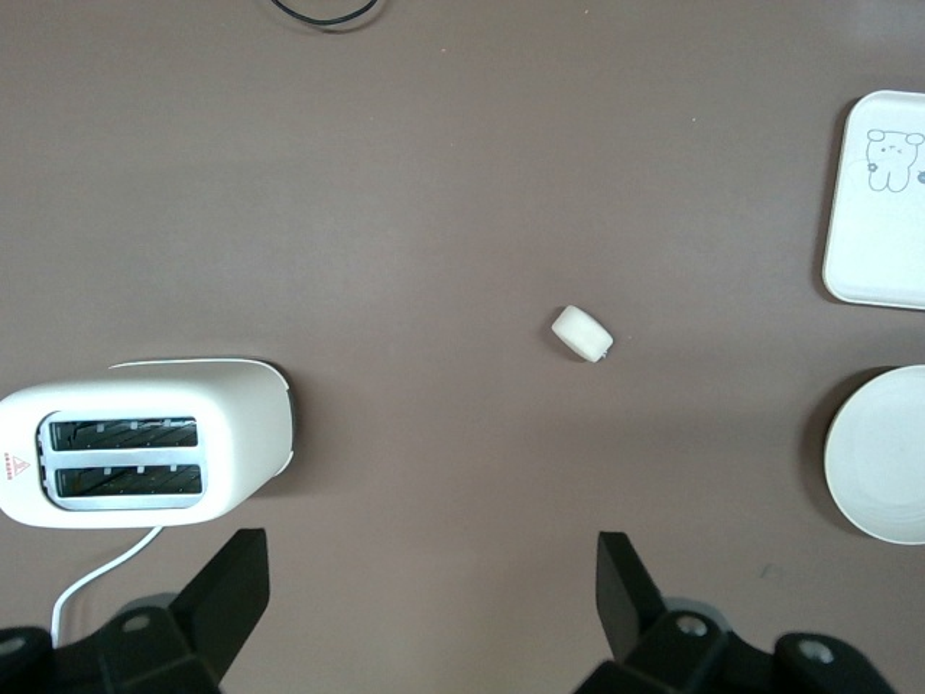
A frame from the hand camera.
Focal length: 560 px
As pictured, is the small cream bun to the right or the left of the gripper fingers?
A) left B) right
B) right
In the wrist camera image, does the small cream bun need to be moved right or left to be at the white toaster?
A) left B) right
A) left
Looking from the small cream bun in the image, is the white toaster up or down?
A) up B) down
B) down
